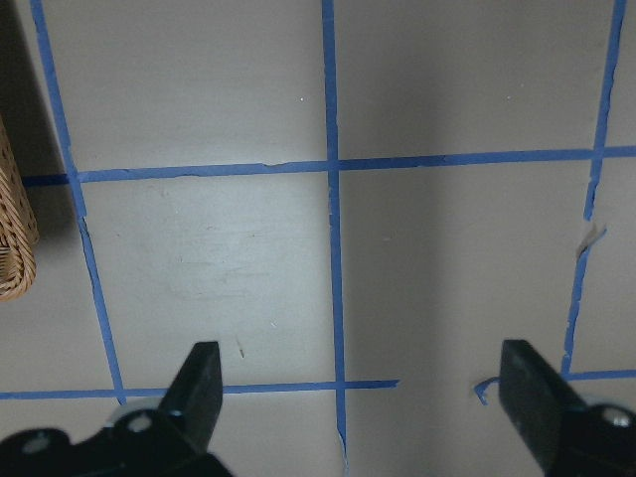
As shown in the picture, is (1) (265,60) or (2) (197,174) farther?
(2) (197,174)

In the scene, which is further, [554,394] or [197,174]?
[197,174]

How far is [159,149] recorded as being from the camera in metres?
0.412

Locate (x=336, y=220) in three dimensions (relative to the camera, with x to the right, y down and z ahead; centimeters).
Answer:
(1.3, -1.6, 42.7)

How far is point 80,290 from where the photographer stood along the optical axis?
448 millimetres

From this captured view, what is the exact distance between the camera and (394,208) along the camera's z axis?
1.392ft

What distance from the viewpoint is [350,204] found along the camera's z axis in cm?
42.4

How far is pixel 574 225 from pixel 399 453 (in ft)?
0.969

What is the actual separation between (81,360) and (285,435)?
8.84 inches

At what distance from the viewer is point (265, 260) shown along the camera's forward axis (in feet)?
1.439

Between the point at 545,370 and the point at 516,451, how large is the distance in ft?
1.470

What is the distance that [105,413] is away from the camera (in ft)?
1.592

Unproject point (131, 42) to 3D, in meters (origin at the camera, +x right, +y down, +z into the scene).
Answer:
(-0.161, -0.166, 0.388)

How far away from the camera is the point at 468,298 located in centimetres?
44.7

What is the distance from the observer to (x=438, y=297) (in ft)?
1.466

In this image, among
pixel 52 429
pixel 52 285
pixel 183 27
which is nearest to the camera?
pixel 52 429

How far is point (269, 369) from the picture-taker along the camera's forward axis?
1.541 feet

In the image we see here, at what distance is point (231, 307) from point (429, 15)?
0.318 metres

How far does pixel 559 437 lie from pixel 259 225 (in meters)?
0.350

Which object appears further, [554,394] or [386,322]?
[386,322]

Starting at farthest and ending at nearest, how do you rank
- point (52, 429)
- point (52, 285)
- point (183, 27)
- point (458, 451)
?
point (458, 451) → point (52, 285) → point (183, 27) → point (52, 429)

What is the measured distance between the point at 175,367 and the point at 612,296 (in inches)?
17.30

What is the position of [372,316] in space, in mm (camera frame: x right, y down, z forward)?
(49, 78, 453)
